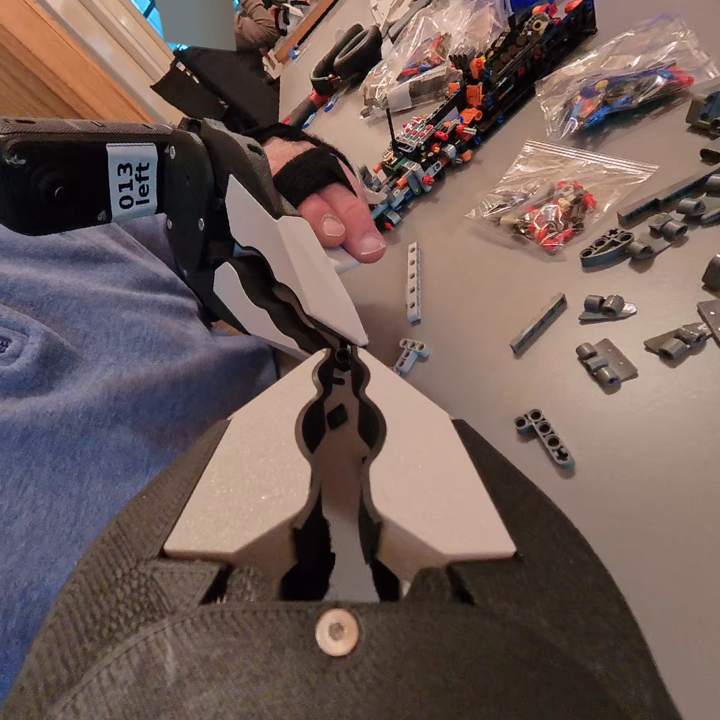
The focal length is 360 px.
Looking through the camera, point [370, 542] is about 74 mm away.
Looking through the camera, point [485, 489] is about 75 mm away.
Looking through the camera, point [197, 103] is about 2020 mm away.
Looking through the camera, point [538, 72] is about 344 mm away.
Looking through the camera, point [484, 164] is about 336 mm away.
